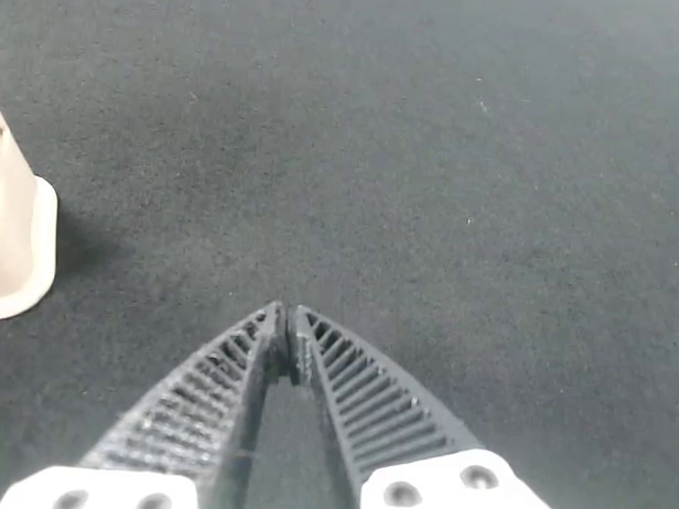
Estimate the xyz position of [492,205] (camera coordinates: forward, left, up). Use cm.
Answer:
(23.0, -6.9, 2.2)

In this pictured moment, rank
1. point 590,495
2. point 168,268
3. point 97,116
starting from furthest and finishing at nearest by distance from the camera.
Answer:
point 97,116
point 168,268
point 590,495

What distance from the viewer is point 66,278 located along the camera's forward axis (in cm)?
19.5

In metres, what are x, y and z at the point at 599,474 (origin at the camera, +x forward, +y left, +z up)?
(0.173, -0.088, -0.075)

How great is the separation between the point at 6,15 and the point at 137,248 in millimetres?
187

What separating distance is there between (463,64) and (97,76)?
196 millimetres

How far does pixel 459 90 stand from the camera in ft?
0.882

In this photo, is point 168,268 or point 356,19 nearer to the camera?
point 168,268

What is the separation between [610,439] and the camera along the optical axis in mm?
179

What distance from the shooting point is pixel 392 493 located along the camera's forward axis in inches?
3.08

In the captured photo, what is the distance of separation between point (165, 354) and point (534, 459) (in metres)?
0.134

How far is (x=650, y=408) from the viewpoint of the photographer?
186 millimetres

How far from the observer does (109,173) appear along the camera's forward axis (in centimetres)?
22.4

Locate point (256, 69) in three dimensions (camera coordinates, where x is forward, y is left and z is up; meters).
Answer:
(0.268, 0.045, 0.099)

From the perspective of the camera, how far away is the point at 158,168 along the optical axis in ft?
0.748

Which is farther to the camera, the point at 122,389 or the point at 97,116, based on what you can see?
the point at 97,116

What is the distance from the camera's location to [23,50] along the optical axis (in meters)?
0.263

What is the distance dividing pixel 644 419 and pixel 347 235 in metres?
0.130

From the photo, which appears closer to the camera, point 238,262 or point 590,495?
point 590,495

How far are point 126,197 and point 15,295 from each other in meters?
0.059

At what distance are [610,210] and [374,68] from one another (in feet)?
0.457

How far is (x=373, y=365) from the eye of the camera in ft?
0.356

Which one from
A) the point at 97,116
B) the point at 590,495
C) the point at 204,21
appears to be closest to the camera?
the point at 590,495
